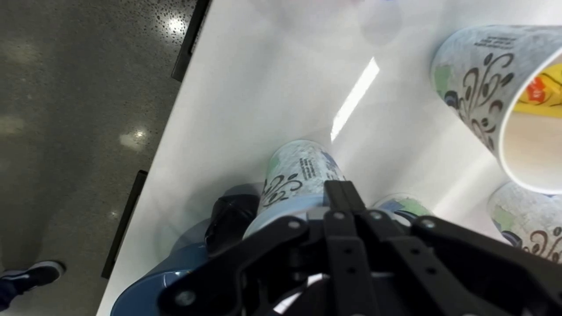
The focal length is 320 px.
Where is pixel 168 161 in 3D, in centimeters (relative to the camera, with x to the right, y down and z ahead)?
(-10.1, 0.1, 28.3)

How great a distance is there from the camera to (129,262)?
1.122 feet

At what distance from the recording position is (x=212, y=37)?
0.767ft

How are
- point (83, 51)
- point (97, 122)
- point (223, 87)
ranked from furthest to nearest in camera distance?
point (97, 122) → point (83, 51) → point (223, 87)

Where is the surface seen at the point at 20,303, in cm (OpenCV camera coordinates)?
(-126.5, 69.1, 155.1)

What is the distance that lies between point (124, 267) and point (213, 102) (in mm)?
216

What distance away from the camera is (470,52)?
0.658 feet

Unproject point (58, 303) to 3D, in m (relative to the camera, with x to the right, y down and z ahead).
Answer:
(-1.090, 0.693, 1.559)

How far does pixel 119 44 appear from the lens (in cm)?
100.2

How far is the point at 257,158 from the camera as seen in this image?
0.28 m

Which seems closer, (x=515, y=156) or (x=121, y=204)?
(x=515, y=156)

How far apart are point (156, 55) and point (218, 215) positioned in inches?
35.75

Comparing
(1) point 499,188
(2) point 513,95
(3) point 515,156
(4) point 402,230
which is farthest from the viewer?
(1) point 499,188

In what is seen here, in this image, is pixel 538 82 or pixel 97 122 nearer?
pixel 538 82

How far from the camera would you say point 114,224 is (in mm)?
1337

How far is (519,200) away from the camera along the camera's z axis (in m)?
0.28

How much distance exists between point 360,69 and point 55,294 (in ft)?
6.06

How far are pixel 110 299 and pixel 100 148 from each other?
0.94m

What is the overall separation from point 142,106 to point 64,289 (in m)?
1.04

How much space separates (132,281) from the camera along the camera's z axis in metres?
0.36

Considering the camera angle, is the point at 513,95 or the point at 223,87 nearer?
the point at 513,95

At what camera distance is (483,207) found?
1.048 ft

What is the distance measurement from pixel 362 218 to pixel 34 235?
165.5cm
